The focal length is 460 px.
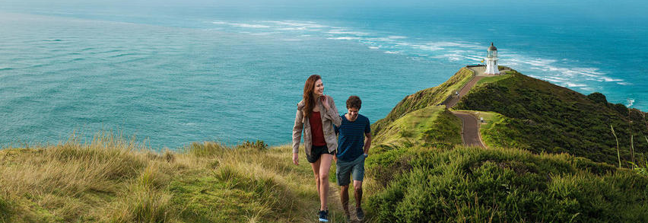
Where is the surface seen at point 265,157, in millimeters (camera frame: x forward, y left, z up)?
(11310, 1404, -1107)

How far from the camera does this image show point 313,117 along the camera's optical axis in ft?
21.1

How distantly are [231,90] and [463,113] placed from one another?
44763mm

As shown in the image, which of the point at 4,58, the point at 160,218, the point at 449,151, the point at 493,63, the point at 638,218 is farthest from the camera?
the point at 4,58

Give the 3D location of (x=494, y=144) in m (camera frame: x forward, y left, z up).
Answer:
(23.04, -8.67, -1.66)

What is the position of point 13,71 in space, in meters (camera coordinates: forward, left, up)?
(68.69, 44.62, 5.82)

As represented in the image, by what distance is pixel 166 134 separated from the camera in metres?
50.3

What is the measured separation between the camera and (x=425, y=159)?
8188 mm

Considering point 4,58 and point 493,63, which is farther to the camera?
point 4,58

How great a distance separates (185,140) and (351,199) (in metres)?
43.1

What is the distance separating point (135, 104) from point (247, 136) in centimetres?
1780

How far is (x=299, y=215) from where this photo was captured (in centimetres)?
693

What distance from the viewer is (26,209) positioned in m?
5.27

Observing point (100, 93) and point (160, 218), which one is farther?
point (100, 93)

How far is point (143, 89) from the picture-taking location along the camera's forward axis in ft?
218

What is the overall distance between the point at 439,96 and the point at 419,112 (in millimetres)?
17615

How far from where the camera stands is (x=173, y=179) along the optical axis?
7.47 meters

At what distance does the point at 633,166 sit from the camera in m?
10.4

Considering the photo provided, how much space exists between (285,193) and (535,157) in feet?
15.8

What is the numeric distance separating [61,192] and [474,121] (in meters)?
26.8

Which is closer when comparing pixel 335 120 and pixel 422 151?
pixel 335 120

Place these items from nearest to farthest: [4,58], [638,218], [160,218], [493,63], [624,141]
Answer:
[160,218] → [638,218] → [624,141] → [493,63] → [4,58]

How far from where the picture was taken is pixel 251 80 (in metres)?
77.2
